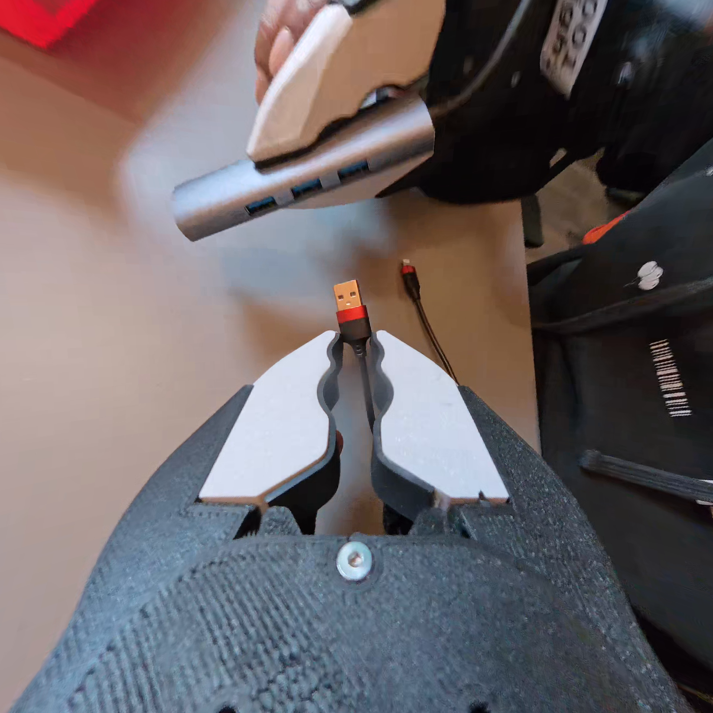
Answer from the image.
The distance between the lens and the point at (6, 290) is 5.1 inches.
Of the two, the point at (172, 145) and the point at (614, 291), the one nearest the camera is the point at (172, 145).
The point at (439, 206) is at a depth of 9.8 inches.
The point at (41, 383) and the point at (439, 206) sit about 10.8 inches from each other.
The real-world distance between the point at (6, 290) and the point at (614, 291) is approximately 14.3 inches.
Straight-line distance, the point at (172, 145) to the point at (225, 328): 4.5 inches.
The estimated depth of the point at (41, 383) from the camera is 5.0 inches.
